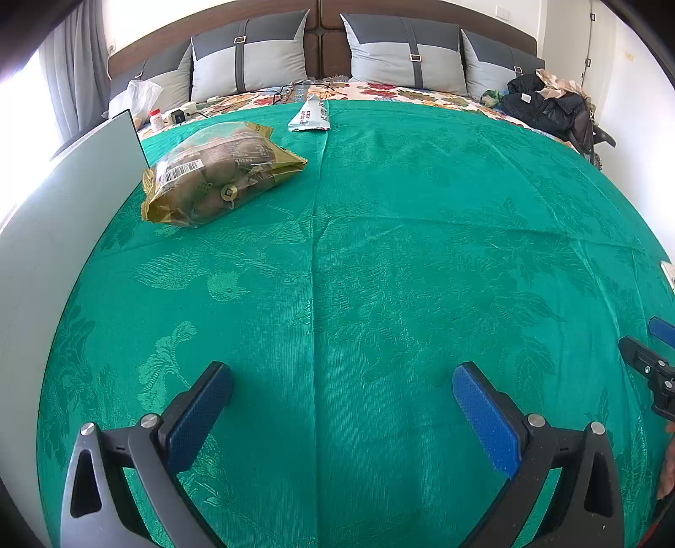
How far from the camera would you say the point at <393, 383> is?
106 mm
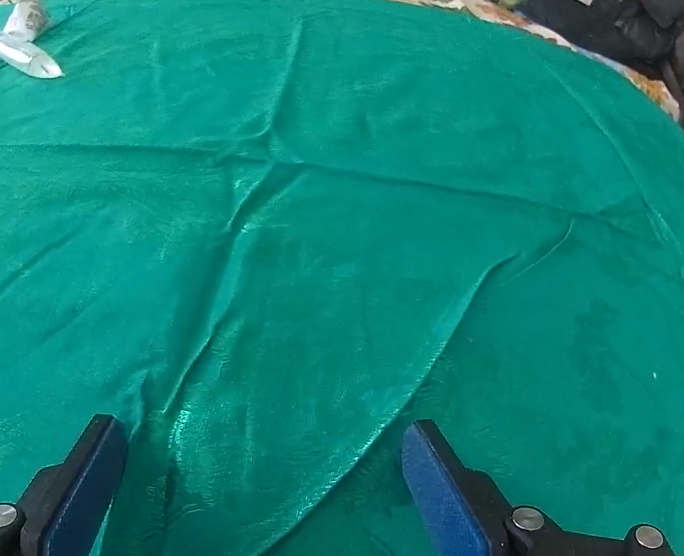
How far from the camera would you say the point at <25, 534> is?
57 mm
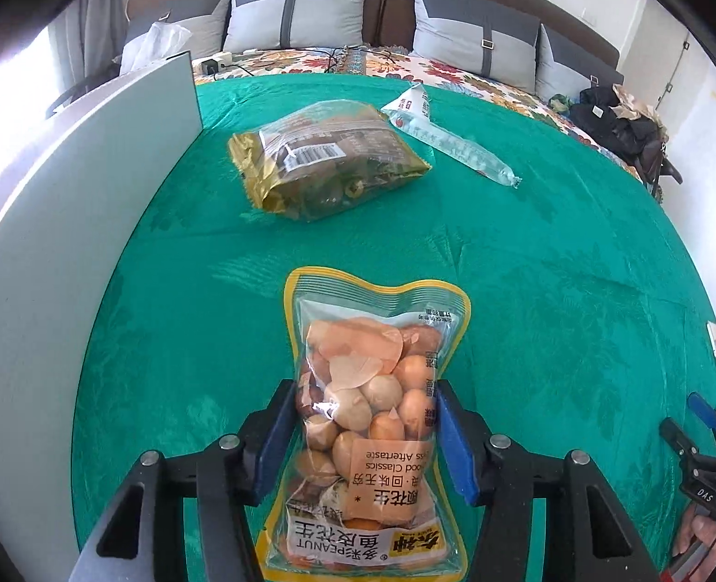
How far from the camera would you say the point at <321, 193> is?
156 mm
